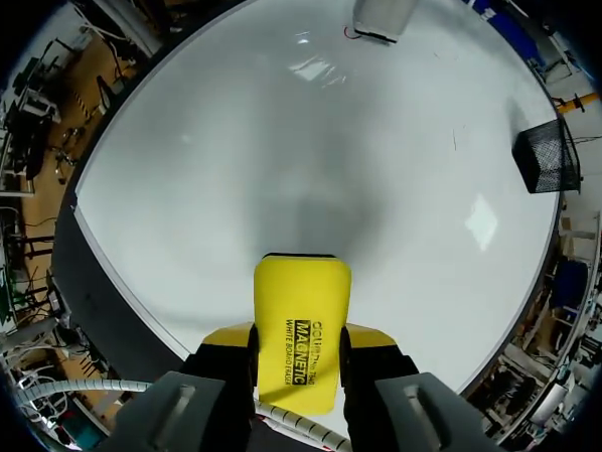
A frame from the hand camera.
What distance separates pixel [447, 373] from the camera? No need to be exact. 165 mm.
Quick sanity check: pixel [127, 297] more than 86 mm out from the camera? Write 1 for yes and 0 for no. 1
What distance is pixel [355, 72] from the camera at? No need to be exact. 158 mm.
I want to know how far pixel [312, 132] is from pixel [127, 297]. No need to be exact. 246 mm.
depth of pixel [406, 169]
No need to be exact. 160 mm.
